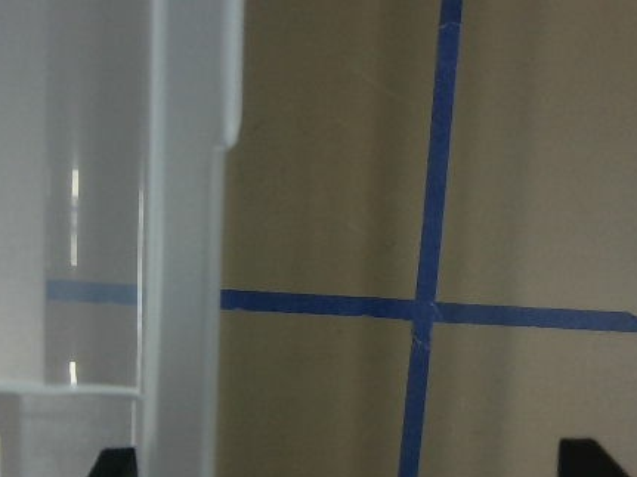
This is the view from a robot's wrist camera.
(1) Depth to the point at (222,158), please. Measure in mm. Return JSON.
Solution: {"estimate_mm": 318}
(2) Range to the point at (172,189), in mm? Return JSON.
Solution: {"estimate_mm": 318}
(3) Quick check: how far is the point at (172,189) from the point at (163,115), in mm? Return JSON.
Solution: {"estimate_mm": 34}
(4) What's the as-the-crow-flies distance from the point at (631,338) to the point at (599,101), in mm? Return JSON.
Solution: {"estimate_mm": 119}
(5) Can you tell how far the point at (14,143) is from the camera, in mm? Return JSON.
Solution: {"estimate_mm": 309}
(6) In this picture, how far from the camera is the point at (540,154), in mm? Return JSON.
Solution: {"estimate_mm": 330}
